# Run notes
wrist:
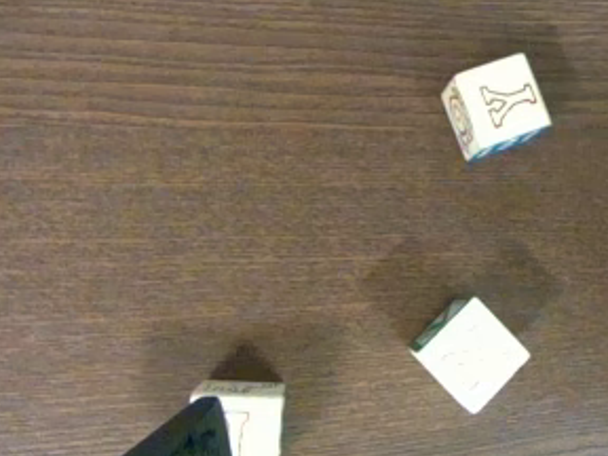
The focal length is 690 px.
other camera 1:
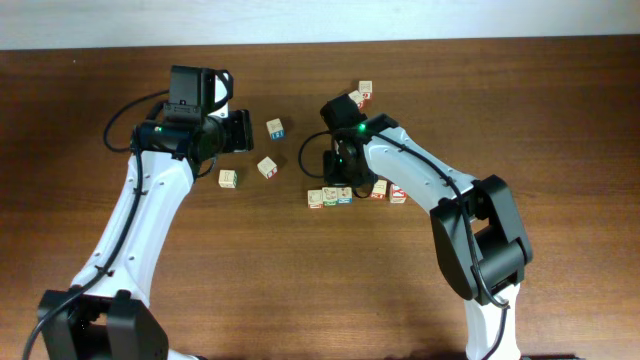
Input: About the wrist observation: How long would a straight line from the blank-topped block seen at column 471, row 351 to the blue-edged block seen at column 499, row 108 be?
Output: Approximately 3.6in
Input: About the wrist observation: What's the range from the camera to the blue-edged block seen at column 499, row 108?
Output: Approximately 9.8in
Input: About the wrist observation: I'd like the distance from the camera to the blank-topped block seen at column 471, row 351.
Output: Approximately 9.5in
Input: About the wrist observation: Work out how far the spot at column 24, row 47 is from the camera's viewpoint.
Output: Approximately 11.3in
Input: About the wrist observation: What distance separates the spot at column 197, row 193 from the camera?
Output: Approximately 11.0in
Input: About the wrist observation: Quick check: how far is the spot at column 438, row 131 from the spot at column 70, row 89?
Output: Approximately 5.7in
